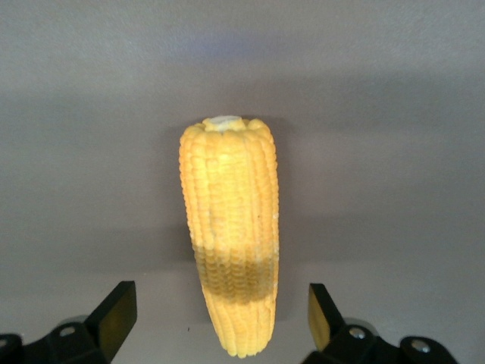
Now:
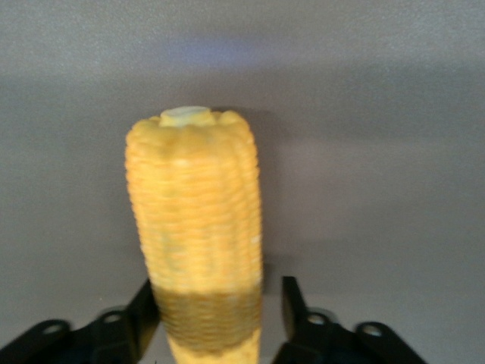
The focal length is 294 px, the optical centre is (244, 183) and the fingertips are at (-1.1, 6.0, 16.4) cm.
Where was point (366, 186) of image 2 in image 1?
[360, 174]
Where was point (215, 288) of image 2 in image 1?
[246, 251]
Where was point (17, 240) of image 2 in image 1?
[81, 226]
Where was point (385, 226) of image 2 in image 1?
[376, 206]
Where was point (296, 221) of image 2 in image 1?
[305, 204]
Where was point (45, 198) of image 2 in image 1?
[104, 190]
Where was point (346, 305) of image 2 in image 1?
[347, 273]
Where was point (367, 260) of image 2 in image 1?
[363, 235]
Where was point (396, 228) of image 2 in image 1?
[385, 208]
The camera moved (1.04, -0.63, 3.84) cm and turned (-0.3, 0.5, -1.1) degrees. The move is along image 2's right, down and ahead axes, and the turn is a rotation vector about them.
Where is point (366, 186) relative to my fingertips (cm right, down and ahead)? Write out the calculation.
Same point in image 1: (360, 174)
Lens distortion: small
Corrected for the turn = (360, 174) rotated by (0.3, -0.5, 1.1) degrees = (357, 175)
Shift in y = 175 − 186 = -11 px
Pixels from centre = 175 − 183 = -8 px
Depth = (focal length × move down − pixels from centre × move ahead) ÷ shift = (294 × (-0.63) − (-8) × 3.84) ÷ (-11) = (-185.22 − (-30.72)) ÷ (-11) = -154.5 ÷ (-11) = 14.0 cm
Right of the camera = (x − centre x) × depth ÷ focal length = (366 − 244) × 14.0 ÷ 294 = 5.8 cm
Down from the camera = (y − centre y) × depth ÷ focal length = (186 − 183) × 14.0 ÷ 294 = 0.1 cm
From the fingertips = (right, down, depth) − fingertips = (5.8, 0.1, 14.0) − (-1.1, 6.0, 16.4) = (6.9, -5.9, -2.4) cm
Would the fingertips close on that exact spot? no
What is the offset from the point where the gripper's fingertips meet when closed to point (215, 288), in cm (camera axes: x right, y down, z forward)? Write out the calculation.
Same point in image 1: (246, 251)
Lens distortion: small
Corrected for the turn = (246, 251) rotated by (0.3, -0.5, 1.1) degrees = (242, 249)
Shift in y = 249 − 288 = -39 px
Pixels from centre = 249 − 183 = 66 px
Depth = (focal length × move down − pixels from centre × move ahead) ÷ shift = (294 × (-0.63) − 66 × 3.84) ÷ (-39) = (-185.22 − 253.44) ÷ (-39) = -438.66 ÷ (-39) = 11.2 cm
Right of the camera = (x − centre x) × depth ÷ focal length = (215 − 244) × 11.2 ÷ 294 = -1.1 cm
Down from the camera = (y − centre y) × depth ÷ focal length = (288 − 183) × 11.2 ÷ 294 = 4.0 cm
From the fingertips = (right, down, depth) − fingertips = (-1.1, 4.0, 11.2) − (-1.1, 6.0, 16.4) = (0.0, -2.0, -5.2) cm
Would the fingertips close on that exact spot? no
